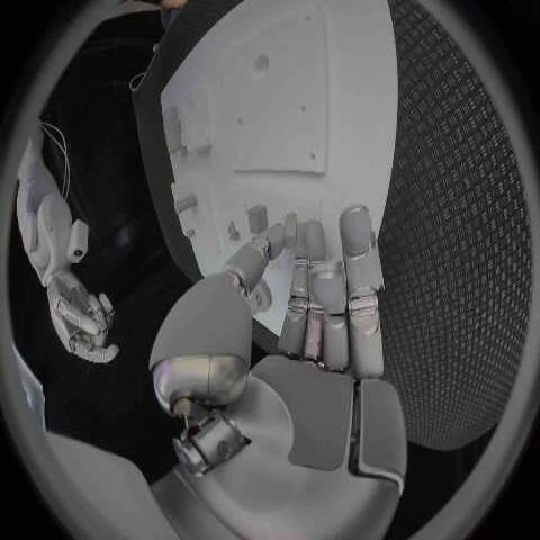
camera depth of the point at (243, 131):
12.9 centimetres
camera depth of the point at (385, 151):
7.6 centimetres
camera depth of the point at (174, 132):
17.1 centimetres
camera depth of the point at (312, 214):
13.3 centimetres
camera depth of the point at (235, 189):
17.8 centimetres
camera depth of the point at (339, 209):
11.7 centimetres
